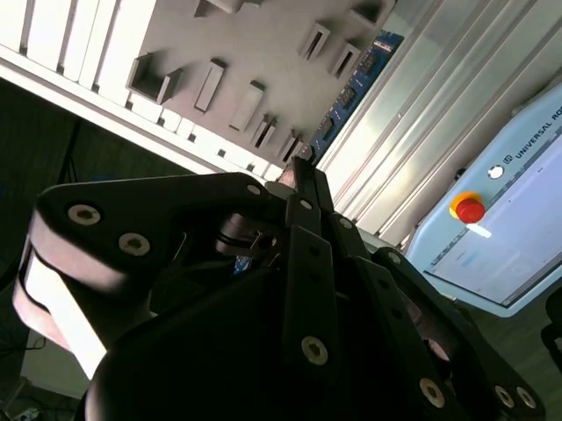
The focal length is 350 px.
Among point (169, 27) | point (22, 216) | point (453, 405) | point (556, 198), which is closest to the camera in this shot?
point (453, 405)

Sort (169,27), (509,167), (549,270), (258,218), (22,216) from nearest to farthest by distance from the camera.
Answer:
(258,218)
(169,27)
(509,167)
(549,270)
(22,216)

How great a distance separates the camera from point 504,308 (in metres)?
0.506

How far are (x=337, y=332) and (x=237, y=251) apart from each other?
0.048 m

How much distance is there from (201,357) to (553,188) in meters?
0.482

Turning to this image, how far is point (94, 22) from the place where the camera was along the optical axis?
1.178 feet

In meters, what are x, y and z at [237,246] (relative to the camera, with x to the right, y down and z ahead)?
(-0.014, 0.012, 0.113)

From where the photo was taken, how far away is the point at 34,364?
1.789m

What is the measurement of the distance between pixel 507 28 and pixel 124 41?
0.398m

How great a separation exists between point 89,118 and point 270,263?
398mm

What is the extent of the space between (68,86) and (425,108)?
407mm

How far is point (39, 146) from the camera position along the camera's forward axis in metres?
1.302

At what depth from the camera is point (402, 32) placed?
355mm

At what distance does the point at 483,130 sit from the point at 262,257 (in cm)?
39.5

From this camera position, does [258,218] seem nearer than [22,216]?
Yes

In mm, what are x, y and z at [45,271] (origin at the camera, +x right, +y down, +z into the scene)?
(-51, 14, 75)

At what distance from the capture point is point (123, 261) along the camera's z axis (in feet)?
0.226

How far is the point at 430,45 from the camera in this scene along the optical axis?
36.1 cm

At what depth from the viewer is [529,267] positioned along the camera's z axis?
0.471m

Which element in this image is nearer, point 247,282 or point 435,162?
point 247,282

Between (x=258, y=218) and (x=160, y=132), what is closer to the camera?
(x=258, y=218)

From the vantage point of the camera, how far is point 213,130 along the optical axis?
0.407 metres

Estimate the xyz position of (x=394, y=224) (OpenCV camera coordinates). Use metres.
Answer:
(0.156, 0.022, 0.473)
